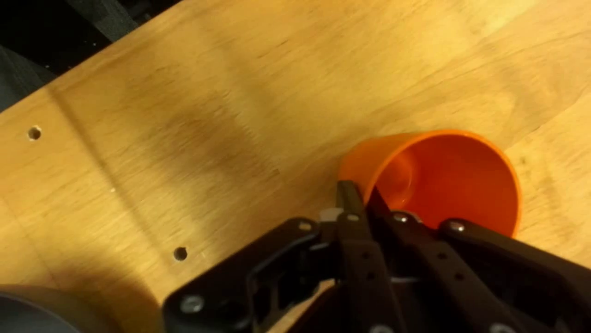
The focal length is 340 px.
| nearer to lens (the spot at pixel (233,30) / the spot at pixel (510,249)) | spot at pixel (510,249) |
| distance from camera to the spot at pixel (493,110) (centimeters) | 24.4 |
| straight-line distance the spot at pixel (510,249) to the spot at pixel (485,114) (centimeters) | 16.6 |
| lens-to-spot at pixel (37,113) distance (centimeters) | 23.8 |
